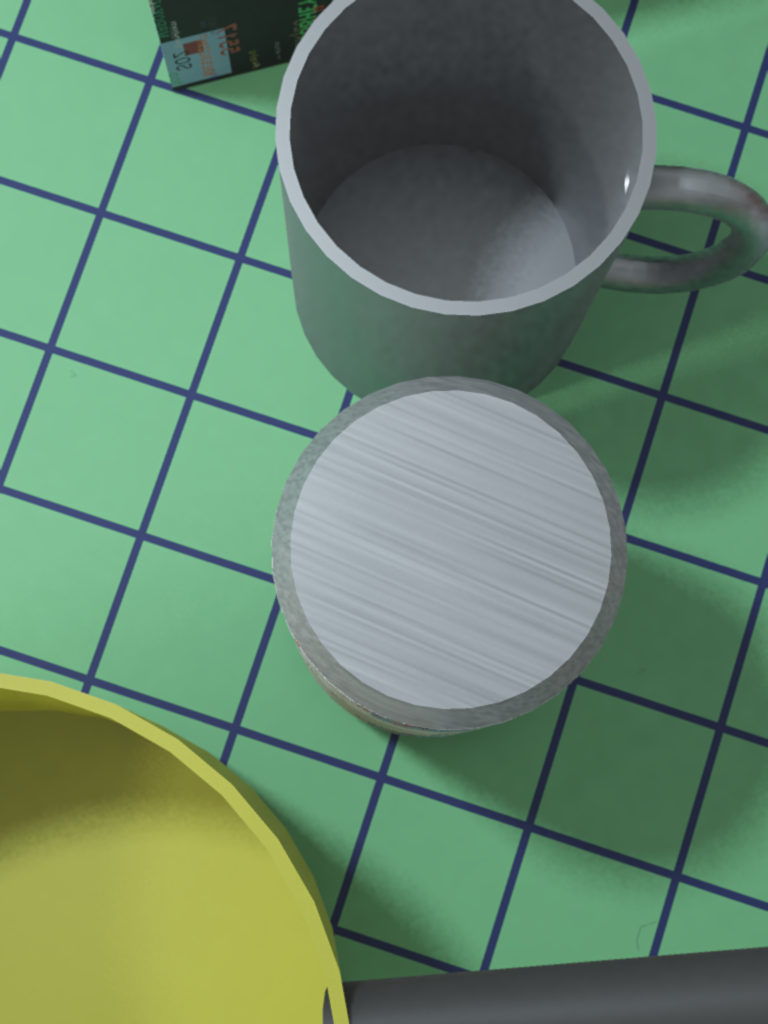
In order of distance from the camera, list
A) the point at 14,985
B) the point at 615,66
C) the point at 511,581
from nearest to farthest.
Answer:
the point at 511,581 → the point at 615,66 → the point at 14,985

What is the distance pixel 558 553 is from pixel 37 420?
0.177 meters

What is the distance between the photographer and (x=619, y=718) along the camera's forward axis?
1.442 ft

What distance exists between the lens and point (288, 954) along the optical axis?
0.424 metres

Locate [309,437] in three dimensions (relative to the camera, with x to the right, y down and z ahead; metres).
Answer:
(-0.021, -0.021, 0.449)

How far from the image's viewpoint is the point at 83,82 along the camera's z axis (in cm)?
46.4

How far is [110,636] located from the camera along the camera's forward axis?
0.440 meters

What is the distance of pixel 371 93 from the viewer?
0.410 meters

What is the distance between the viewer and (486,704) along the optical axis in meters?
0.330

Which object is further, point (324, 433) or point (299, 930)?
point (299, 930)

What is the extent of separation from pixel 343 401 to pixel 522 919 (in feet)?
0.485

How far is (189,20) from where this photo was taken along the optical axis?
42.4cm

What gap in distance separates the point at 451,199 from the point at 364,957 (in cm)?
20.8

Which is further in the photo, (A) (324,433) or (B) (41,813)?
(B) (41,813)

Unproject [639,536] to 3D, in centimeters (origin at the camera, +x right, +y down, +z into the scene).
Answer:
(7.0, 0.7, 44.7)

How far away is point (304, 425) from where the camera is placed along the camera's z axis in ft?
1.476

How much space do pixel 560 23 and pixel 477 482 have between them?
11.0 centimetres
